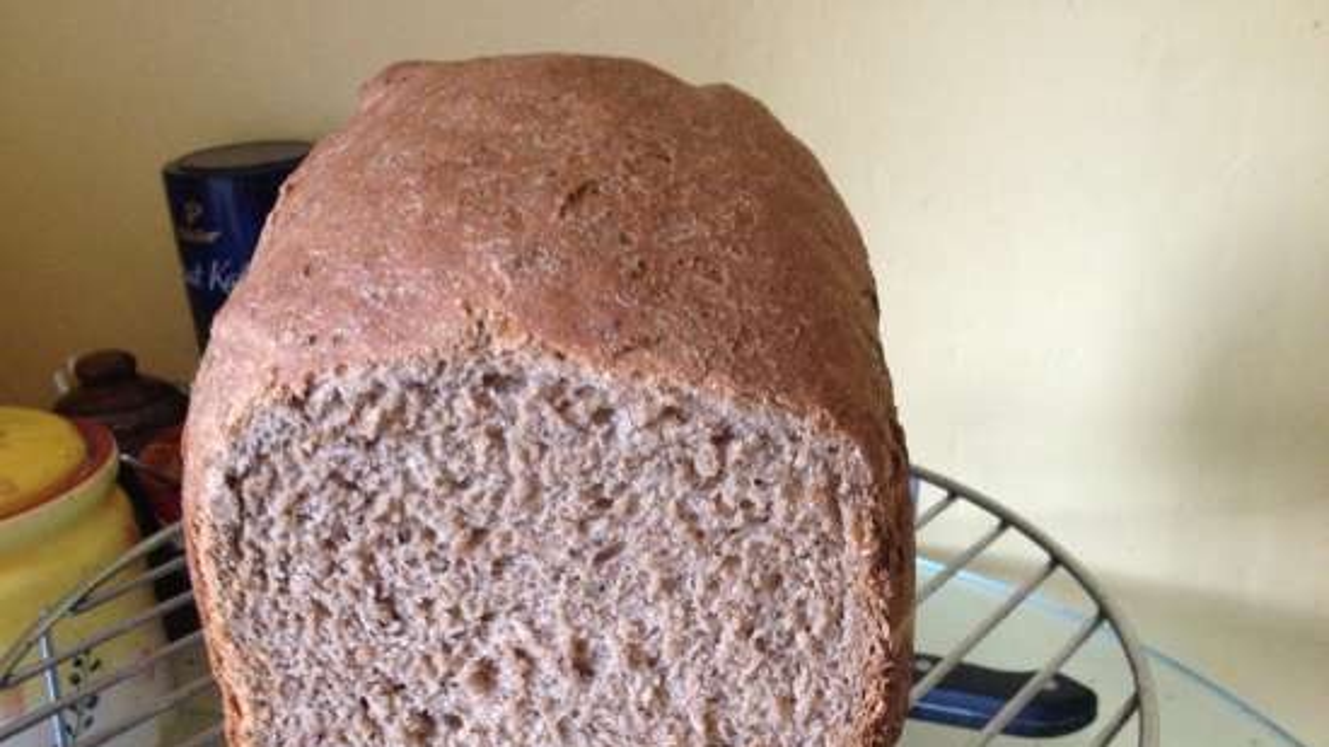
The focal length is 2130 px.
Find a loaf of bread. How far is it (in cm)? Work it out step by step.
Location: (556, 426)
Endpoints: (201, 375), (904, 484)
Size in pixels = √((904 - 201)² + (484 - 375)²) = 711 px
True size ≈ 13.0 cm
Distance from the camera = focal length × true size / size in pixels = 2130 × 13.0 / 711 = 38.9 cm
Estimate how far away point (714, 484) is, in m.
0.383
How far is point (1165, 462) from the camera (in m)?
0.539
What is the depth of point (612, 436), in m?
0.381
